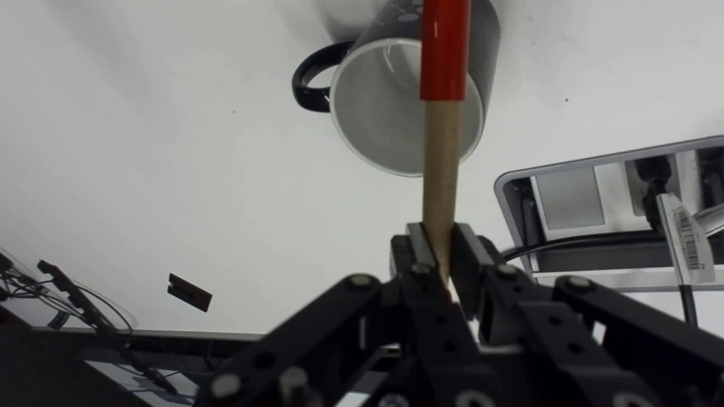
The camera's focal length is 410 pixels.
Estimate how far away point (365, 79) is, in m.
0.25
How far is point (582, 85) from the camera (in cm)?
27.0
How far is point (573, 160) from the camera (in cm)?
30.9
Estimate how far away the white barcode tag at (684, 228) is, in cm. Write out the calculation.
Actual size ≈ 5.6 cm
Opposite edges: (675, 196), (699, 283)
Apparent size = √((699 − 675)² + (283 − 196)²) = 90 px
Distance = focal length × actual size ÷ apparent size = 410 × 5.6 ÷ 90 = 25.5 cm
